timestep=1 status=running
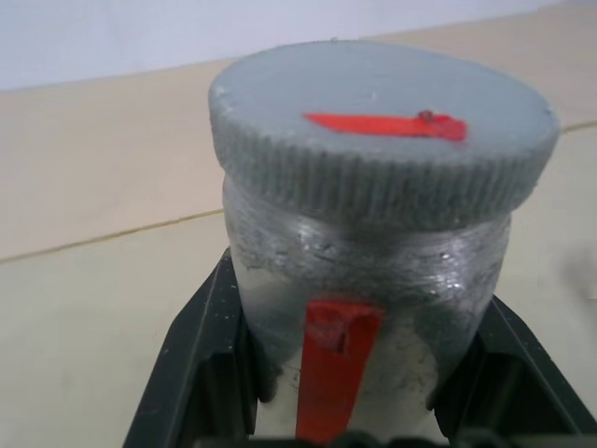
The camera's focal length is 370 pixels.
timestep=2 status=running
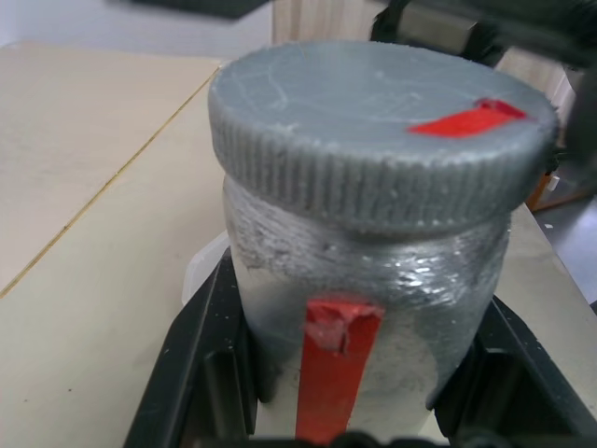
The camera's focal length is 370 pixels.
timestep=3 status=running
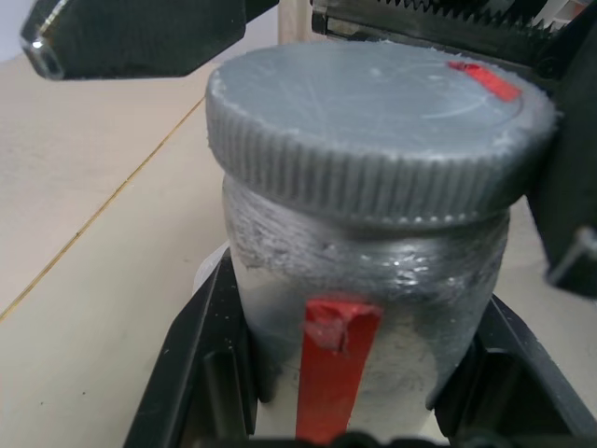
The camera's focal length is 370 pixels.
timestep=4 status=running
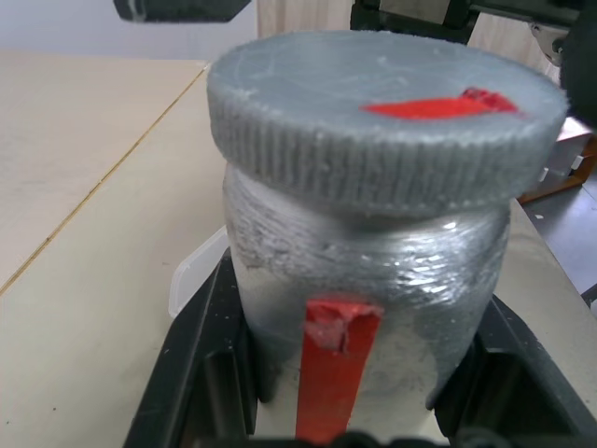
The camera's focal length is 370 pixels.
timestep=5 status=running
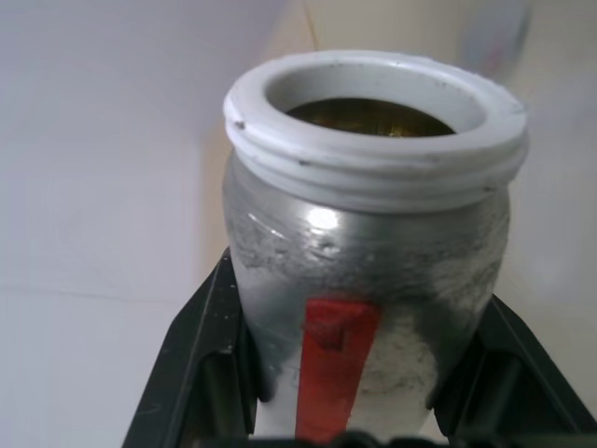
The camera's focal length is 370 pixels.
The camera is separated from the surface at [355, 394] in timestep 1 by 2 inches.
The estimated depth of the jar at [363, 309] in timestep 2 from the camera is 2 inches.
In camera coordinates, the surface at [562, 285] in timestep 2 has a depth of 10 inches.
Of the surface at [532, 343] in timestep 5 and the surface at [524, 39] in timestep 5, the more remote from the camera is the surface at [524, 39] in timestep 5.
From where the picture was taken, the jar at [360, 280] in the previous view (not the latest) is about 2 inches away.
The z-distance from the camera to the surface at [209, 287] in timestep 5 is 3 inches.
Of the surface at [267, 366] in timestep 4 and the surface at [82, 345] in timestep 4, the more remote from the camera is the surface at [82, 345] in timestep 4.
